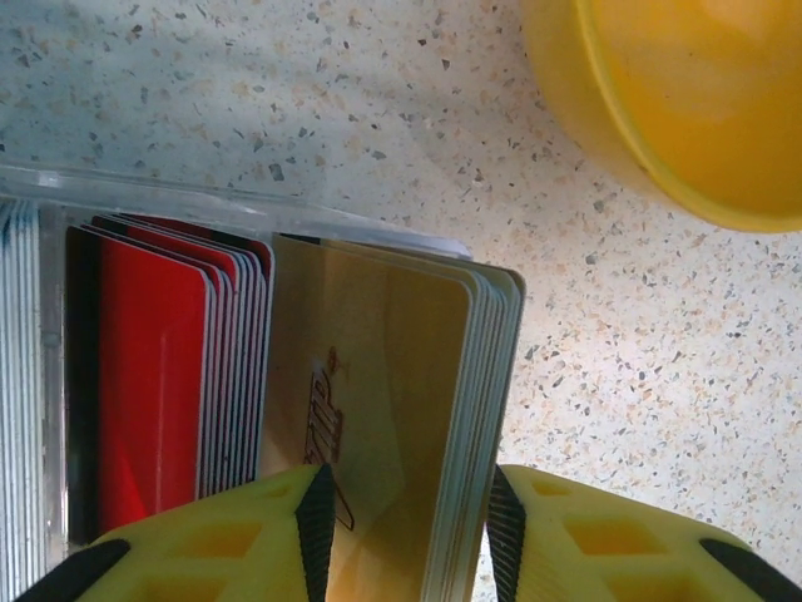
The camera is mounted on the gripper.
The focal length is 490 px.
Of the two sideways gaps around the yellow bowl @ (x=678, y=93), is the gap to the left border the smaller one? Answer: no
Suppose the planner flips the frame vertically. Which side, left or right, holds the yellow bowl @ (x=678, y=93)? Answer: right
